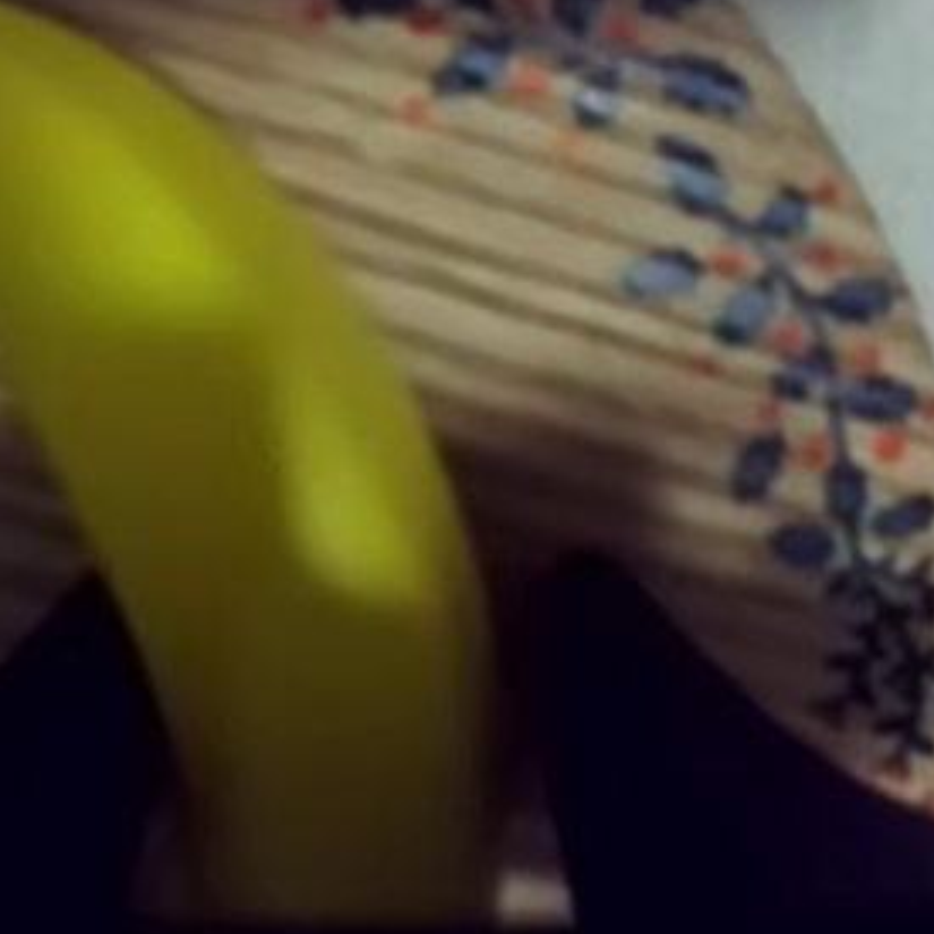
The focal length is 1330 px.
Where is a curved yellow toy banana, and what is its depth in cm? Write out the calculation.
Location: (188, 348)
Edge pixels: (72, 505), (393, 367)
Span in the image = √((393 − 72)² + (505 − 367)²) = 349 px
Physical span ≈ 3.1 cm
Depth = focal length × physical span ÷ span in the image = 1330 × 3.1 ÷ 349 = 11.8 cm
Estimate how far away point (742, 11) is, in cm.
12.0
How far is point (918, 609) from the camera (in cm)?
13.5
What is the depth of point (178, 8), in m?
0.12
